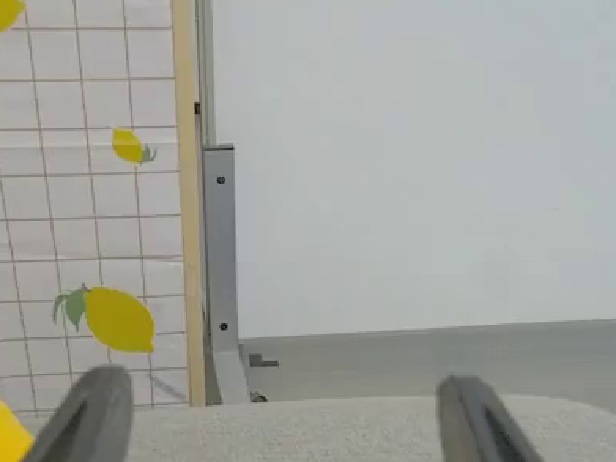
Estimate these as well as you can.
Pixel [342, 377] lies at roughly 1201 millimeters from the camera.
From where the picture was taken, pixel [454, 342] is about 1221 millimeters away.
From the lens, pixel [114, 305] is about 906 millimeters away.
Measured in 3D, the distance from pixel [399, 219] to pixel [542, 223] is 215 millimeters.
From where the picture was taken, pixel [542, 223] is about 1163 millimeters away.
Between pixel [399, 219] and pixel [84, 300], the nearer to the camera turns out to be pixel [84, 300].
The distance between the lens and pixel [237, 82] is 1027 millimeters.
